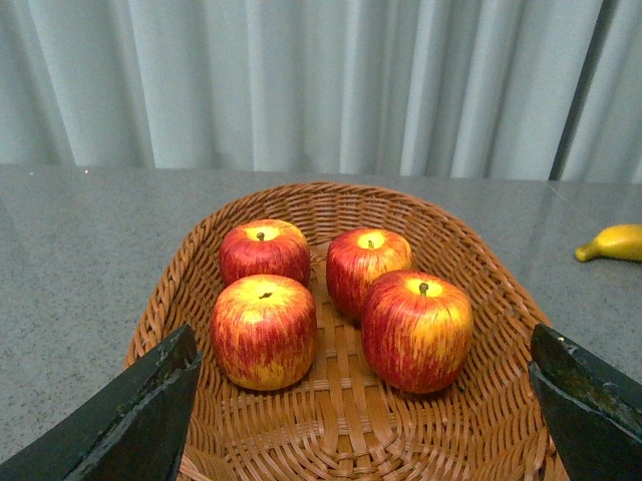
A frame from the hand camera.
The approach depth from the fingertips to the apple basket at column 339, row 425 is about 75 mm.
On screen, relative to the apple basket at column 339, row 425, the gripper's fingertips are higher.
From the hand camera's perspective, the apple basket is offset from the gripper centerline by 141 mm down.
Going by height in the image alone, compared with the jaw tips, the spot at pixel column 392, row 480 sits lower.
